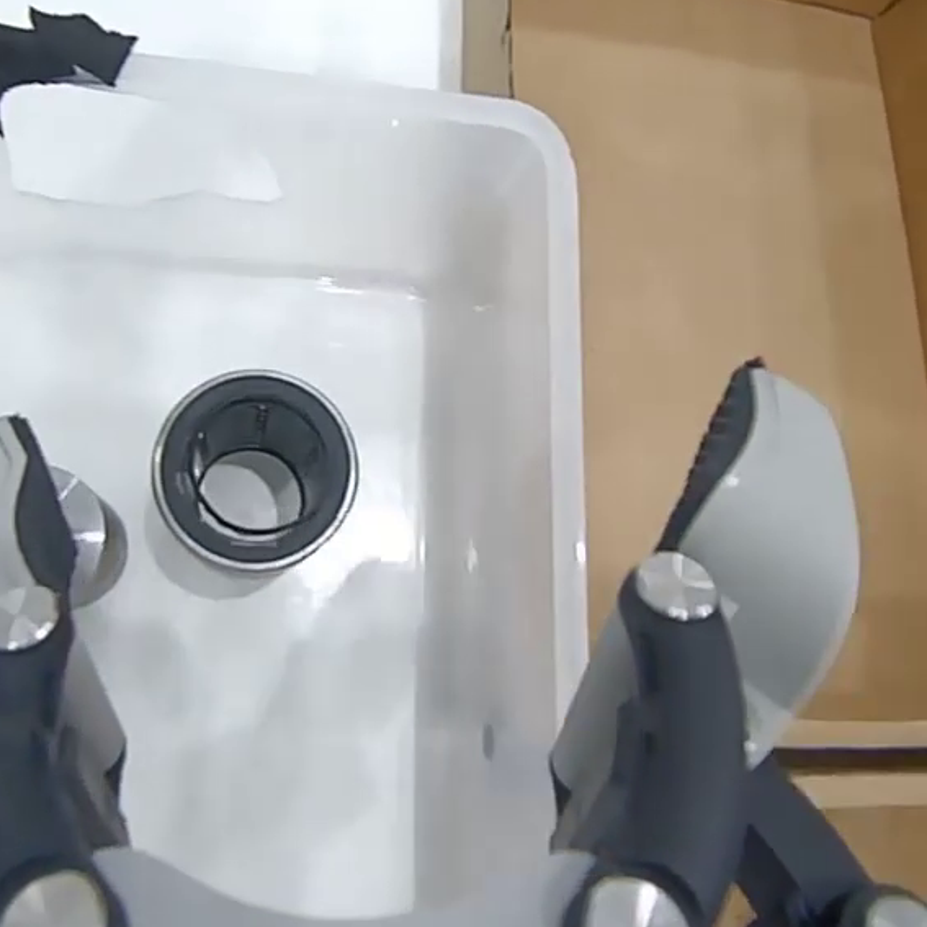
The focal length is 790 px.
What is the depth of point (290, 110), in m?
0.20
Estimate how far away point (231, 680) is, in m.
0.25
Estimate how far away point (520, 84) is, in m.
0.32
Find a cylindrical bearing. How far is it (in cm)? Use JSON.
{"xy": [272, 432], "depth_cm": 22.0}
